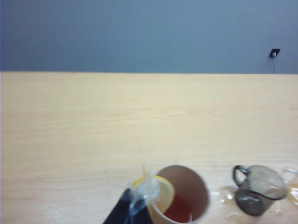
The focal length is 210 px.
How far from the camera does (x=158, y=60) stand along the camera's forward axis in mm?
1510

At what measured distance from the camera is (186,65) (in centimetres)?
166.0

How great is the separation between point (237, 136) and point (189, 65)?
1.30 meters

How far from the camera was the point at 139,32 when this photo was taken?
135.2 cm

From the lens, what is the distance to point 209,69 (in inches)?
74.14

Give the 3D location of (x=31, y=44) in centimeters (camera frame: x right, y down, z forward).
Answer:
(-70.7, -39.1, 123.1)

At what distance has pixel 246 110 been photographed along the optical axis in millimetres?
559

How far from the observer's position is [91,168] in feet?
1.19

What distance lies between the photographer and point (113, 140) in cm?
41.9

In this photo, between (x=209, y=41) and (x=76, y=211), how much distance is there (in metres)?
1.67

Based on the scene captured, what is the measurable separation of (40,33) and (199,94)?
1068 mm

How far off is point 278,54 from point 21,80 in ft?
7.28

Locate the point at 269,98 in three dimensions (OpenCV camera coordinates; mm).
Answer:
(339, -39, 617)

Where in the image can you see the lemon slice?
(160,192)

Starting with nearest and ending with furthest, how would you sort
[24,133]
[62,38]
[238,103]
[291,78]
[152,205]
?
[152,205] < [24,133] < [238,103] < [291,78] < [62,38]

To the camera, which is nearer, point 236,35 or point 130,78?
point 130,78

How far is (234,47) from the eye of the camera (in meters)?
1.87

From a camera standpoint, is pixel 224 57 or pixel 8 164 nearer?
pixel 8 164
